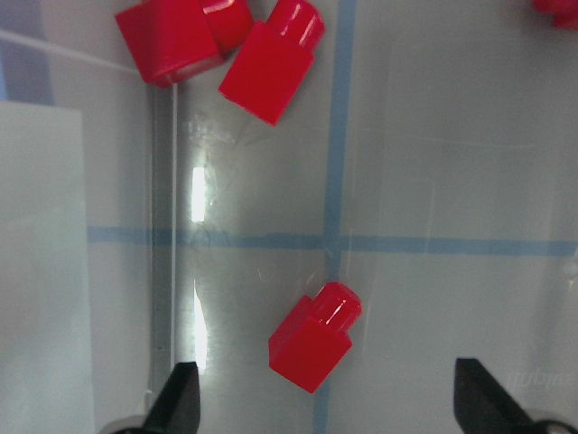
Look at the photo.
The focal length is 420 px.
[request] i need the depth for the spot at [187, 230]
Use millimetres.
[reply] 247mm
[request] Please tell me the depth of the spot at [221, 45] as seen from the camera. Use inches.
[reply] 8.0in
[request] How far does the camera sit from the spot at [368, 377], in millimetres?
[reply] 276mm
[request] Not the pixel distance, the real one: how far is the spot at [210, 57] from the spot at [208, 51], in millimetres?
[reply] 4mm
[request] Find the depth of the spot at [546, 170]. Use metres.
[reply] 0.251m
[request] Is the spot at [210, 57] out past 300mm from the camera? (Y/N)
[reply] N
